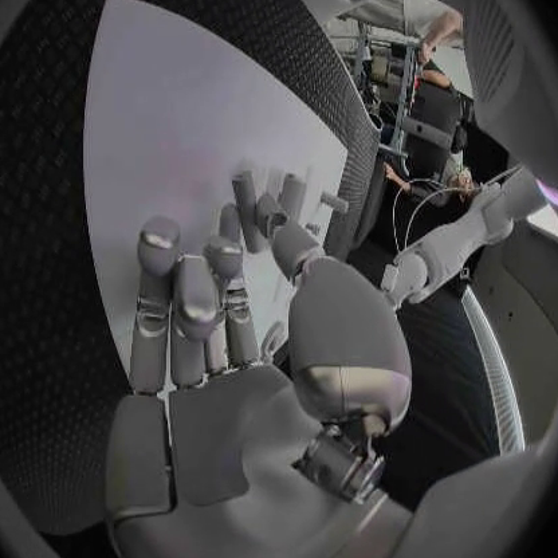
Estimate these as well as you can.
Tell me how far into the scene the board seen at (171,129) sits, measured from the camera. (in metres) ~0.078 m
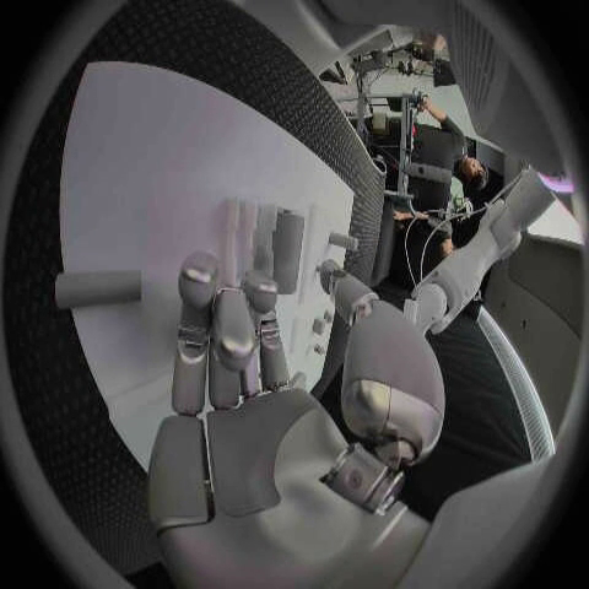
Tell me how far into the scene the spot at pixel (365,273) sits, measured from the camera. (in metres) ~0.539 m
